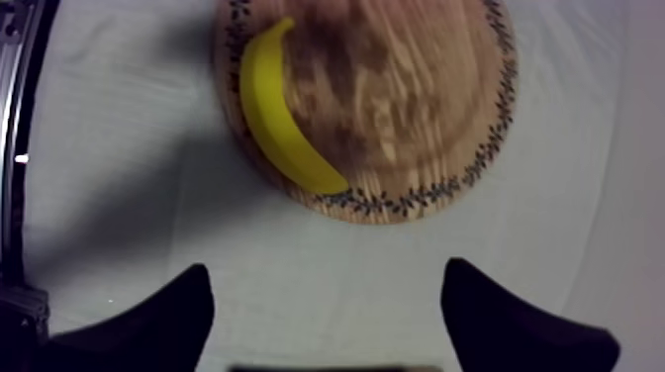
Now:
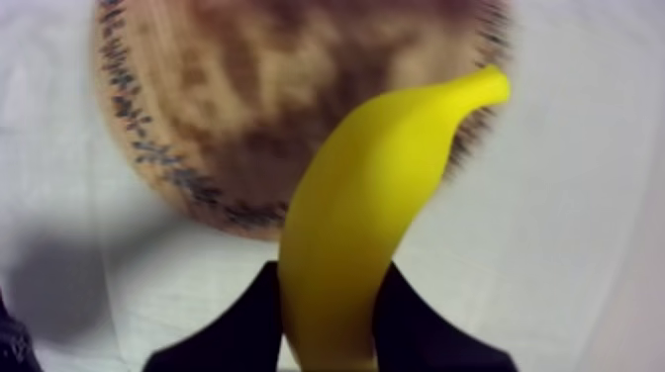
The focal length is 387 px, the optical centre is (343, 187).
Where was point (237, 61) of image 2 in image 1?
[337, 70]
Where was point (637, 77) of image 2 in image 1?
[591, 129]
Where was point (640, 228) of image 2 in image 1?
[585, 243]
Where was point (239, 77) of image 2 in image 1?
[337, 83]
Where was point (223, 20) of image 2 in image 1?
[332, 35]
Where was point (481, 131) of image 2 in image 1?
[491, 153]
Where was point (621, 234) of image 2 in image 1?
[571, 247]
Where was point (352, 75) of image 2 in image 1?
[415, 99]
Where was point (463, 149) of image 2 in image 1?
[479, 165]
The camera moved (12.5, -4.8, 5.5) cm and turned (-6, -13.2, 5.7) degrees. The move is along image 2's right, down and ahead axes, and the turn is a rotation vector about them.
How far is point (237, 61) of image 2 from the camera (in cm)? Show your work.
In image 1: (337, 70)
Lens distortion: too large to triangulate
Depth ≈ 24.1 cm
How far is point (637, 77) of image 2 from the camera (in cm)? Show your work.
In image 1: (591, 129)
Lens distortion: too large to triangulate
Depth ≈ 28.0 cm
